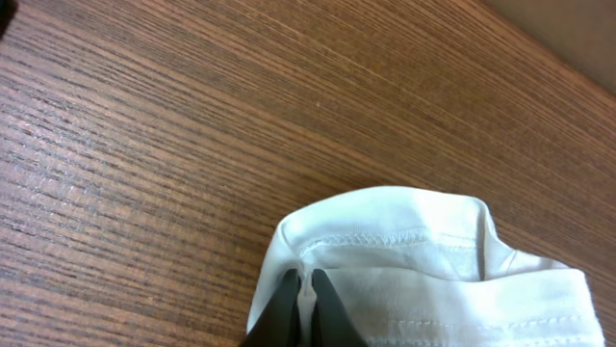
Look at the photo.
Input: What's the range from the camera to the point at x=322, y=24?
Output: ~13.1 centimeters
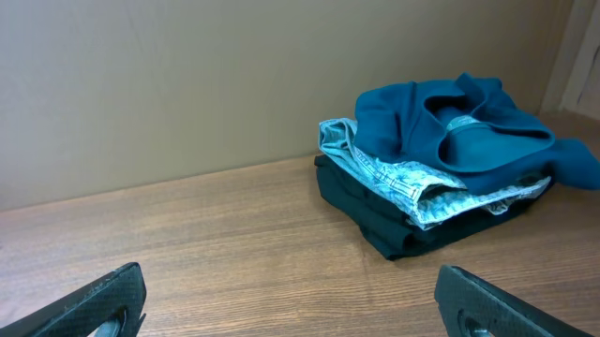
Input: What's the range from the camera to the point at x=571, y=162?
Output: ~28.9 centimeters
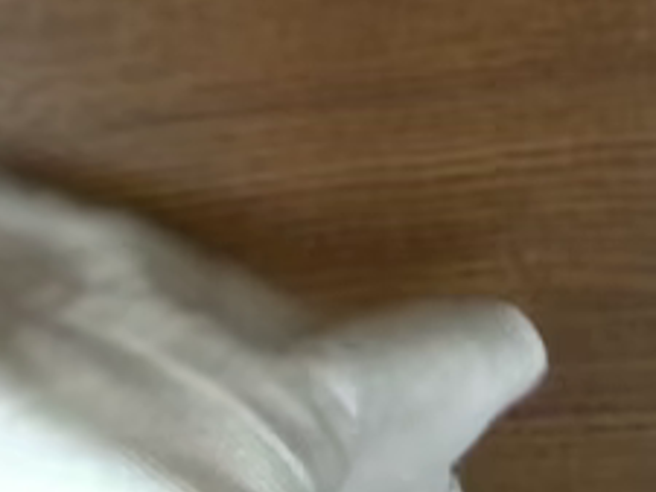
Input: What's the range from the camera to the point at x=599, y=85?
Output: ~20.3 centimeters
